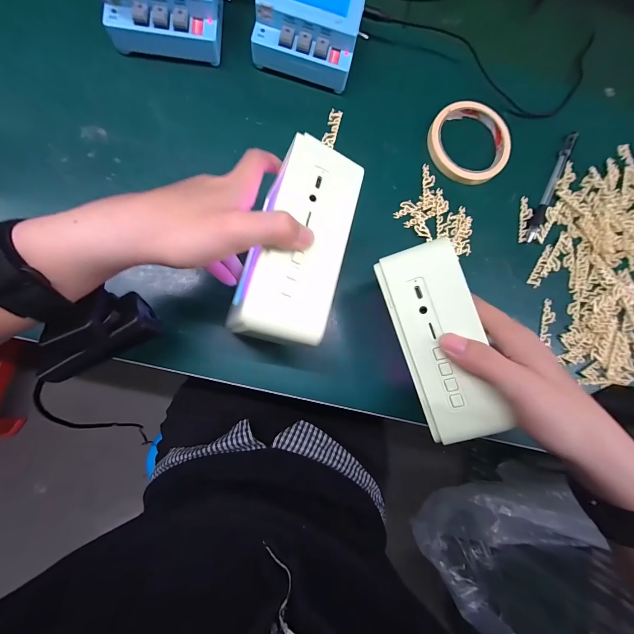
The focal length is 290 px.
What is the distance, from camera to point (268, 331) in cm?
18.5

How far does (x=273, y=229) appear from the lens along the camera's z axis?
16.6 centimetres

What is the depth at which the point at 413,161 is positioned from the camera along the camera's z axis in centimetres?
32.8

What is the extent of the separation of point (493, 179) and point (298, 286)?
0.297 metres

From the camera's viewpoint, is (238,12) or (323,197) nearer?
(323,197)

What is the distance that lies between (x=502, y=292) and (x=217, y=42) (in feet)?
1.289

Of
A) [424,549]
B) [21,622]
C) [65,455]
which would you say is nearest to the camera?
[21,622]

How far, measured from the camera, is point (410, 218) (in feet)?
1.044

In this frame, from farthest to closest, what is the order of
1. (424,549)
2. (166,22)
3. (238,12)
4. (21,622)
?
(424,549) → (238,12) → (166,22) → (21,622)

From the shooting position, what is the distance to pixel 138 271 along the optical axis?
0.906 ft

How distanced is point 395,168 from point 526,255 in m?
0.180

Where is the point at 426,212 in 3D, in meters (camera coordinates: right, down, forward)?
(0.120, -0.114, 0.320)

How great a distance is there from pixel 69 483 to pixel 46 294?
134.8 cm

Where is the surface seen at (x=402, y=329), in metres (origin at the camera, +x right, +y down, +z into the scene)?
(0.061, 0.009, 0.208)

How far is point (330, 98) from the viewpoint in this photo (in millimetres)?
324

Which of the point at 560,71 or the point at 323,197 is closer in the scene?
the point at 323,197

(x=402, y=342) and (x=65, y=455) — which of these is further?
(x=65, y=455)

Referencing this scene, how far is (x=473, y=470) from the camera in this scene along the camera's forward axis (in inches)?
38.89

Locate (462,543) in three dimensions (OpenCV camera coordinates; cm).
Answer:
(30.7, 47.6, 61.7)

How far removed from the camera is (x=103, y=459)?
45.65 inches

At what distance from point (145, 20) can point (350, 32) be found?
0.639ft

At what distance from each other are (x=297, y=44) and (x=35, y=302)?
1.071ft

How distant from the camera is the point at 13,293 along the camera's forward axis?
145mm
